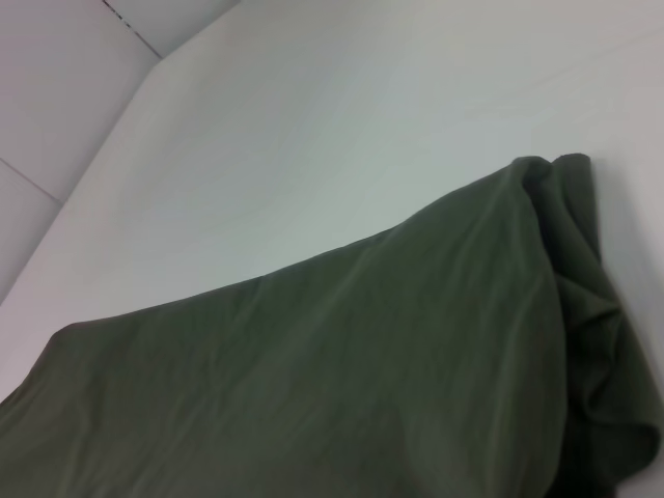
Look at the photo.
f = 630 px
what is distance of the spot at pixel [155, 284] to the camera About 58.3 cm.
Range to the spot at pixel [372, 408]? About 30.4 cm.
Between the spot at pixel [134, 174] and the spot at pixel [372, 408], how far is it? About 65.8 cm.
